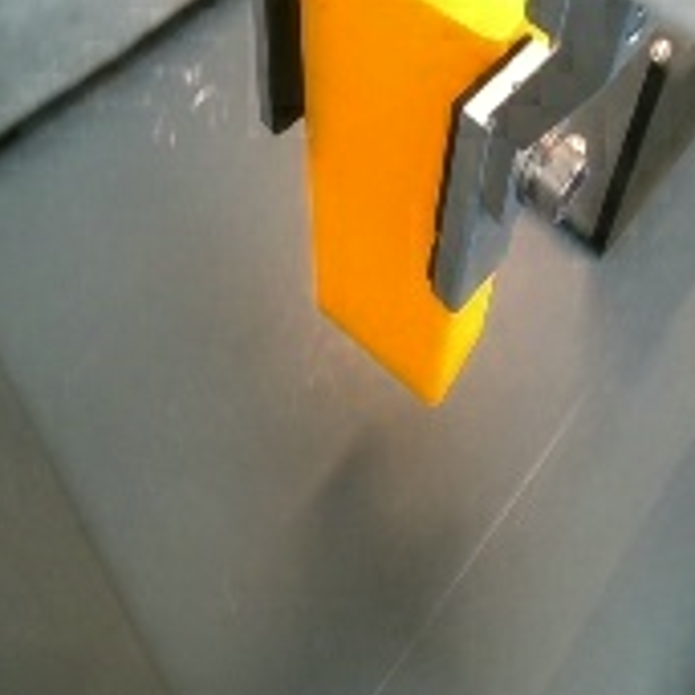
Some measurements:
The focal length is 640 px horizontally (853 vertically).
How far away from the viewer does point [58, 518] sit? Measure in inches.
8.2 inches

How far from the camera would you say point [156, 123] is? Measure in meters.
0.307 meters

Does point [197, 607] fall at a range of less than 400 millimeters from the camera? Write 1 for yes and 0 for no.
1

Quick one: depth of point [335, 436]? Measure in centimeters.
23.5 centimeters

